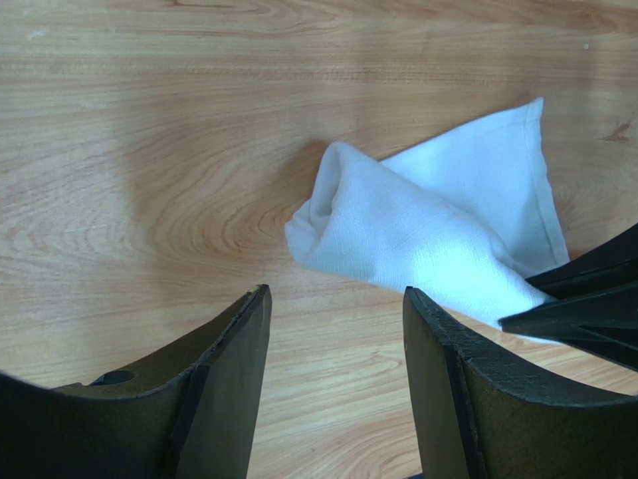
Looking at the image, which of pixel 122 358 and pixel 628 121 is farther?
pixel 628 121

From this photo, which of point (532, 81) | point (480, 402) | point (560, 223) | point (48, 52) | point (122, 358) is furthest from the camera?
point (560, 223)

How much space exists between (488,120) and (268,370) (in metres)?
0.170

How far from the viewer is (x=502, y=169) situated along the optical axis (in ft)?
0.756

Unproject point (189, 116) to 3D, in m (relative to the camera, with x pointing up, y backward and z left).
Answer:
(0.049, -0.175, 0.052)

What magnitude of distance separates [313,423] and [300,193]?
12.2 cm

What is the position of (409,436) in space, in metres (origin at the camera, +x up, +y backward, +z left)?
(-0.118, -0.253, -0.054)

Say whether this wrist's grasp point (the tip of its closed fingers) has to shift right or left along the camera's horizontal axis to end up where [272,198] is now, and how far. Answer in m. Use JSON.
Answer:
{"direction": "left", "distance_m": 0.027}

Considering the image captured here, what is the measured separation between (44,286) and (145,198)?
51 mm

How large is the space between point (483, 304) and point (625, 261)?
0.204ft

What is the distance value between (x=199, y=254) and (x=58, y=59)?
87 mm

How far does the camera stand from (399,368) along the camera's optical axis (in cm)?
23.9

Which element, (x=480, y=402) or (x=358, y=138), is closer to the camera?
(x=480, y=402)

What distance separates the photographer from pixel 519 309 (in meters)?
0.213

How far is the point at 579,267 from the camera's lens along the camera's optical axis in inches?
7.77

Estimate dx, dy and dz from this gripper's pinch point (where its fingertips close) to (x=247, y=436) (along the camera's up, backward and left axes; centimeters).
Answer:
(-3.1, 3.5, 2.5)

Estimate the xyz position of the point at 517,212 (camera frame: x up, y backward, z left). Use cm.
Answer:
(1.5, -23.9, -11.3)

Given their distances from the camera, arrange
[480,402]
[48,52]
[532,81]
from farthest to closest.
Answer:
[532,81]
[48,52]
[480,402]

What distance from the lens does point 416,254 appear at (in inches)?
7.12

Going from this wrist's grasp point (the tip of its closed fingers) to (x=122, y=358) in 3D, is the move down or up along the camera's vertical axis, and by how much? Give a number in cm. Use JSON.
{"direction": "down", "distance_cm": 3.1}

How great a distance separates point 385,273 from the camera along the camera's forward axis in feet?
0.591

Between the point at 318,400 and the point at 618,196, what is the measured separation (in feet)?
0.753

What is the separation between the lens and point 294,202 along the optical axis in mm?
198

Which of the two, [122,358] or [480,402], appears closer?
[480,402]

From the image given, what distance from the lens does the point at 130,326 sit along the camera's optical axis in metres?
0.185

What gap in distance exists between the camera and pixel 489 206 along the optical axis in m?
0.231

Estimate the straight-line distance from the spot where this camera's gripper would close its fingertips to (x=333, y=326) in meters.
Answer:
0.074
